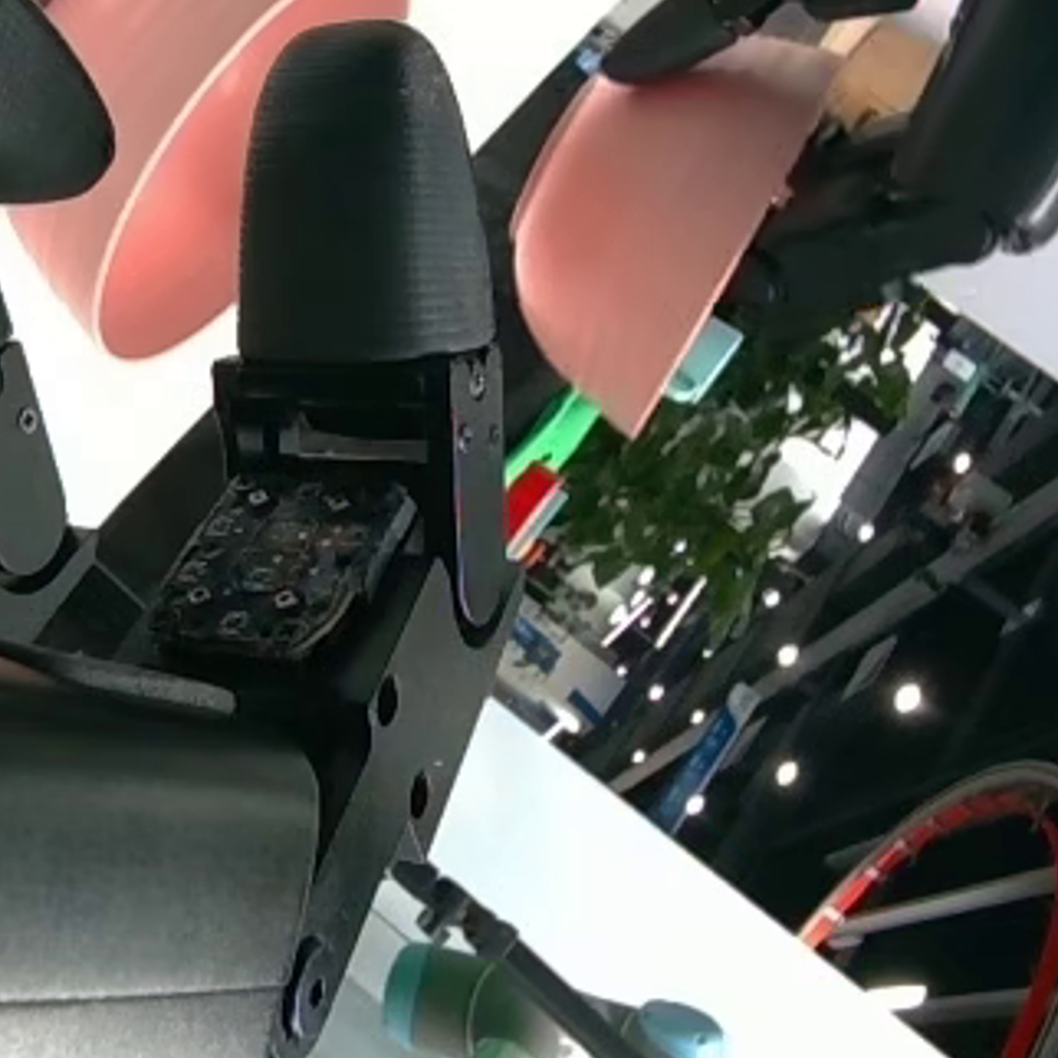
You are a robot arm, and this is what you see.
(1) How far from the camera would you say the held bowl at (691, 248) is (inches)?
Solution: 13.5 inches.
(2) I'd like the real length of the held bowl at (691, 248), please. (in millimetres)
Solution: 107 millimetres.
